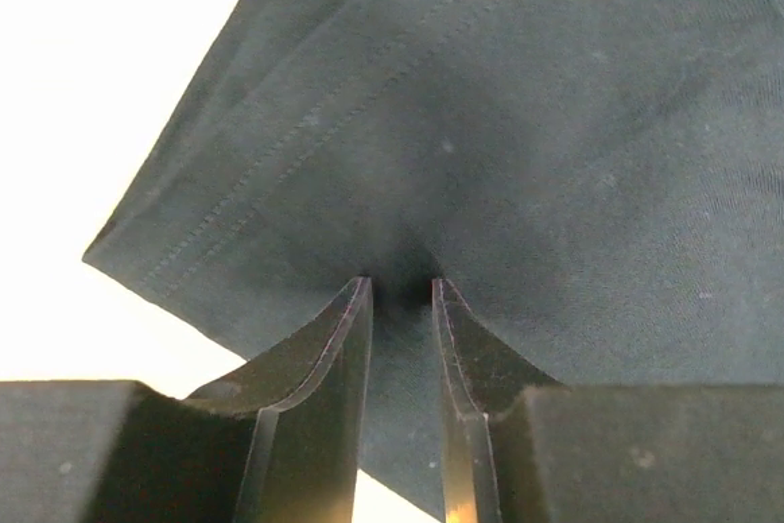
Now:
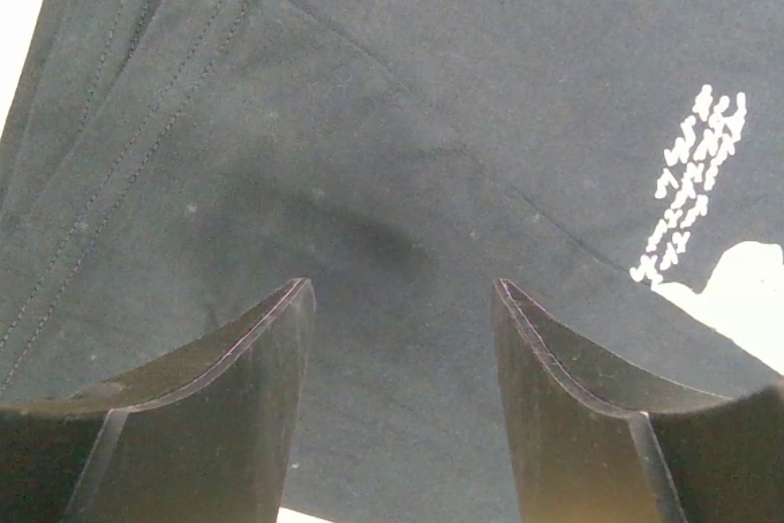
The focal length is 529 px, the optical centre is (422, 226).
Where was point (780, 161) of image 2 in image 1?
out of view
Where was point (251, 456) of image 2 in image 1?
on the gripper
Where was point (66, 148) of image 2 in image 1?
[326, 15]
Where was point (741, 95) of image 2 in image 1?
out of view
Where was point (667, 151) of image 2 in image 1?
out of view
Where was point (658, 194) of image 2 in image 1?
out of view
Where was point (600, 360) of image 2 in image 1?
on the gripper
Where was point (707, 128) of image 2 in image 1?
out of view
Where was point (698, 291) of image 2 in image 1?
out of view
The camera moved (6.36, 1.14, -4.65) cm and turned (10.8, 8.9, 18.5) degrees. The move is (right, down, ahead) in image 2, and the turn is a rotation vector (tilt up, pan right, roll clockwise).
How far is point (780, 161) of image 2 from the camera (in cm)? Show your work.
Match in image 1: out of view, so can't triangulate
Depth ~ 21.7 cm
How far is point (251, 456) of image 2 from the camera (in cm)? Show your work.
Match in image 1: it moves with the camera, so can't triangulate
Depth ~ 9.8 cm
